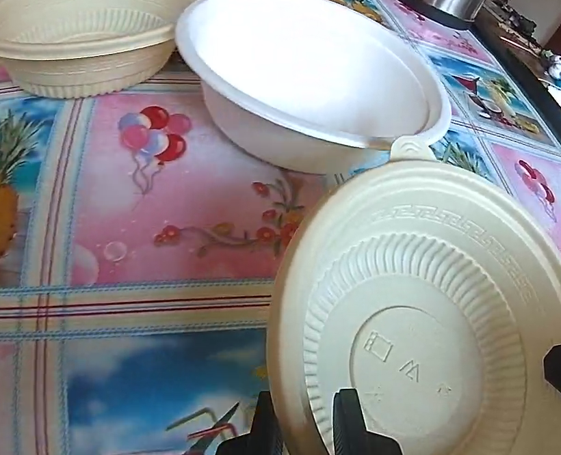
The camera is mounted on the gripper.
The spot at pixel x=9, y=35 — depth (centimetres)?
About 20.5 centimetres.
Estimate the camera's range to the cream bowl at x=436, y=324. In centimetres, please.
About 17.3 centimetres.
